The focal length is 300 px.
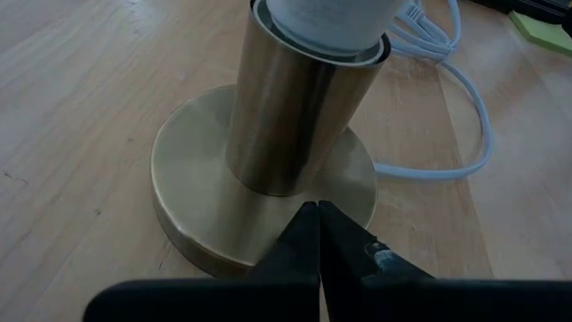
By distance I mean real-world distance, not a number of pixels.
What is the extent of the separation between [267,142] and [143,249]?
0.061 meters

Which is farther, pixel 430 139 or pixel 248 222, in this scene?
pixel 430 139

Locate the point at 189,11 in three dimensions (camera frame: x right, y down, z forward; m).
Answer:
(-0.069, -0.106, 0.213)

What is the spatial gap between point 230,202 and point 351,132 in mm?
71

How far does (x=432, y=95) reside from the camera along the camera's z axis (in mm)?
229

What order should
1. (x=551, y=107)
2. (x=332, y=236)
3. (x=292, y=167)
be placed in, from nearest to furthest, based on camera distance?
(x=332, y=236) < (x=292, y=167) < (x=551, y=107)

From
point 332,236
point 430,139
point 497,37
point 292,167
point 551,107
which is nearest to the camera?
point 332,236

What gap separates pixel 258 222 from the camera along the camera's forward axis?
10.5 cm

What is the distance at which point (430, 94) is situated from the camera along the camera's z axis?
0.752ft

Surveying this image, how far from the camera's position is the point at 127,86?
15.5 centimetres

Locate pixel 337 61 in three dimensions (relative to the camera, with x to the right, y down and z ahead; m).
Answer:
(0.013, -0.025, 0.074)

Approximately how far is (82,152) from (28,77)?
5.4 centimetres

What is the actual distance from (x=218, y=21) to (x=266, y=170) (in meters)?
0.157

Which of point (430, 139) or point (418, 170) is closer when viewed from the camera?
point (418, 170)

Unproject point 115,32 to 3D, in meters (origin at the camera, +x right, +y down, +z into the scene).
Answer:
(-0.101, -0.076, 0.178)

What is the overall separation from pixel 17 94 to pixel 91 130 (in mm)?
38

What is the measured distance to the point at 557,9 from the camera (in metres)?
0.435

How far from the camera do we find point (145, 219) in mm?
115

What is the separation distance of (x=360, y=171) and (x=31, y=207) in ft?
0.416

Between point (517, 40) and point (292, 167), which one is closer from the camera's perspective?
point (292, 167)

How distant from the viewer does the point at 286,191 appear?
0.111 meters

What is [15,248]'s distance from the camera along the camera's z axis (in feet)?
0.322

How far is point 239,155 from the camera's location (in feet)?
0.350
